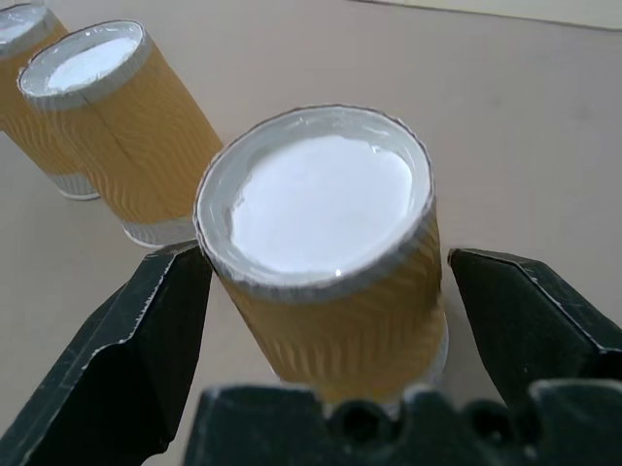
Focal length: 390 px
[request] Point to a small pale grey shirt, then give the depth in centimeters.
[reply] Can't see any small pale grey shirt
[request] At which pixel can you see any cup, and how far away, in centimeters?
[reply] (327, 254), 8 cm
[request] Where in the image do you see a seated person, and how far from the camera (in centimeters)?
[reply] Not in the image
